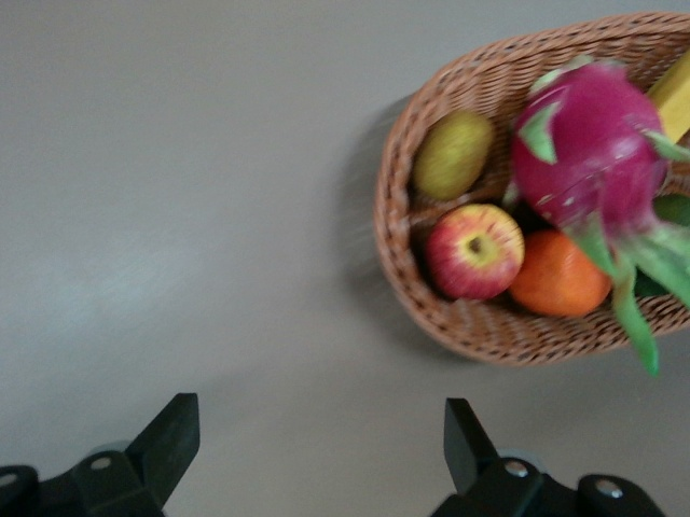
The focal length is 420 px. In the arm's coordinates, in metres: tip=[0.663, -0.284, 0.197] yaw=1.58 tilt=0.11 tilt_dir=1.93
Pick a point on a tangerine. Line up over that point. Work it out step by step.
Tangerine: pixel (559, 282)
Spot straight below the gripper: (312, 324)
Offset right in the picture ~ 0.178 m
Offset up in the picture ~ 0.038 m
Picture right, in the arm's axes = (cos(yaw), sin(yaw)) = (cos(1.58), sin(1.58)) = (-0.009, 1.000)
Picture up, in the arm's axes = (-sin(yaw), cos(yaw)) = (-1.000, -0.009)
Move = offset right * picture right + offset up * picture up = 0.178 * (-0.009, 1.000) + 0.038 * (-1.000, -0.009) = (-0.040, 0.178) m
New position = tip + move = (0.663, -0.284) + (-0.040, 0.178) = (0.623, -0.106) m
Distance to move = sqrt((-0.040)**2 + 0.178**2) = 0.182 m
Lined up to begin with (within 0.02 m)? 0.182 >= 0.02, so no
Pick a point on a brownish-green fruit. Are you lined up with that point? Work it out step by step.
Brownish-green fruit: pixel (454, 150)
Spot straight below the gripper: (312, 324)
Offset right in the picture ~ 0.100 m
Offset up in the picture ~ 0.133 m
Picture right, in the arm's axes = (cos(yaw), sin(yaw)) = (cos(1.58), sin(1.58)) = (-0.009, 1.000)
Picture up, in the arm's axes = (-sin(yaw), cos(yaw)) = (-1.000, -0.009)
Move = offset right * picture right + offset up * picture up = 0.100 * (-0.009, 1.000) + 0.133 * (-1.000, -0.009) = (-0.134, 0.099) m
New position = tip + move = (0.663, -0.284) + (-0.134, 0.099) = (0.529, -0.185) m
Distance to move = sqrt((-0.134)**2 + 0.099**2) = 0.167 m
Lined up (within 0.02 m)? 0.167 >= 0.02, so no
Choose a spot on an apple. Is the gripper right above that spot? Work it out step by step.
Apple: pixel (475, 242)
Spot straight below the gripper: (312, 324)
Offset right in the picture ~ 0.116 m
Offset up in the picture ~ 0.069 m
Picture right, in the arm's axes = (cos(yaw), sin(yaw)) = (cos(1.58), sin(1.58)) = (-0.009, 1.000)
Picture up, in the arm's axes = (-sin(yaw), cos(yaw)) = (-1.000, -0.009)
Move = offset right * picture right + offset up * picture up = 0.116 * (-0.009, 1.000) + 0.069 * (-1.000, -0.009) = (-0.070, 0.115) m
New position = tip + move = (0.663, -0.284) + (-0.070, 0.115) = (0.593, -0.169) m
Distance to move = sqrt((-0.070)**2 + 0.115**2) = 0.135 m
Lined up (within 0.02 m)? 0.135 >= 0.02, so no
